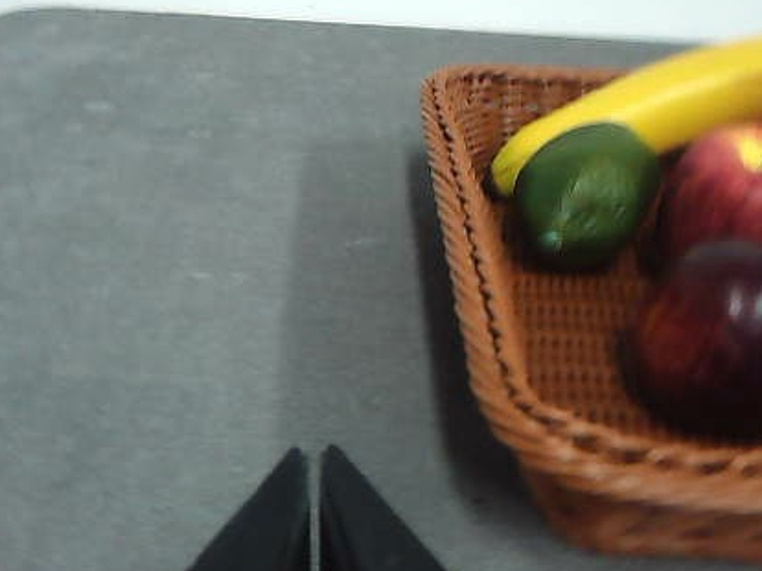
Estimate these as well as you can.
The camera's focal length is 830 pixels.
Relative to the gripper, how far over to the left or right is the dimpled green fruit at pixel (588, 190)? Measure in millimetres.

110 millimetres to the right

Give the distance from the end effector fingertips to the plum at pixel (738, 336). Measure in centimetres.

~19 centimetres

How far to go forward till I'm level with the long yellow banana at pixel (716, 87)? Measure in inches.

~11 inches

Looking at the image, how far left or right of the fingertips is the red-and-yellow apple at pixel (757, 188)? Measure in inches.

6 inches to the right

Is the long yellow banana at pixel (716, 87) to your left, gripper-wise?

no

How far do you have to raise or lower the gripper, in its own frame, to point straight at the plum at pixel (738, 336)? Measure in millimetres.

38 millimetres down

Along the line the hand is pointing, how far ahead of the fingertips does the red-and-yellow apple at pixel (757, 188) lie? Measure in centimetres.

~20 centimetres

